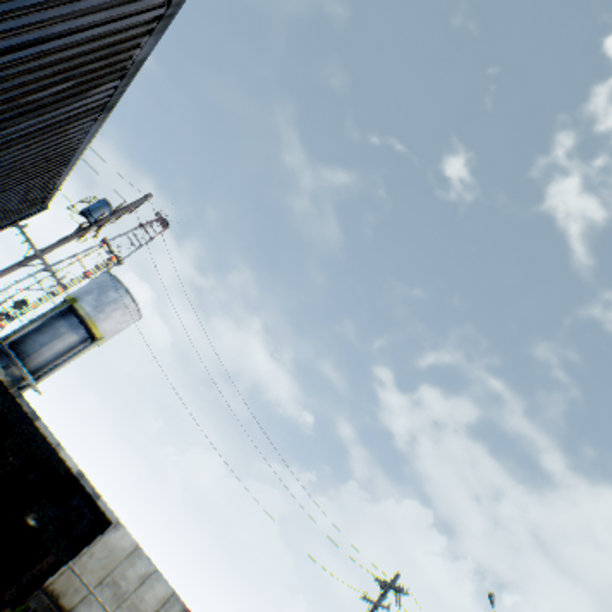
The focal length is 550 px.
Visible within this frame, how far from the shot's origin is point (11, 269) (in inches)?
679

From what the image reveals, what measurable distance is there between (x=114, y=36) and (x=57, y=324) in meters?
36.6

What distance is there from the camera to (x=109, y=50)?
540cm

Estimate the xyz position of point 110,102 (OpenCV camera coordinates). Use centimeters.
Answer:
(-250, -272, 727)

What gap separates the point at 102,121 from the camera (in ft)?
26.4

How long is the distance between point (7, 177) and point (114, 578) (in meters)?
18.4

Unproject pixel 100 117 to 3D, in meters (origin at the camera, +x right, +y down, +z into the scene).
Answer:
(-2.81, -2.69, 7.80)

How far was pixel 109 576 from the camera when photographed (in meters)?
22.6

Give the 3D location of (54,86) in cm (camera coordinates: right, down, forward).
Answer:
(-249, -225, 564)

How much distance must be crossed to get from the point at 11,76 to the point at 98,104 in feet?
7.52

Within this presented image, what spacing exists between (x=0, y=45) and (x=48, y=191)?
318 inches

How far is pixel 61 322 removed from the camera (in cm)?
3886

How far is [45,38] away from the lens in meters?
4.48

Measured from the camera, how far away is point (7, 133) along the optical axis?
6.47 metres

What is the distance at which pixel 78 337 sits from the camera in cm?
3926

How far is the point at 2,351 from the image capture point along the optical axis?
123 ft

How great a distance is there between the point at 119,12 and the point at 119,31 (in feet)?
1.54
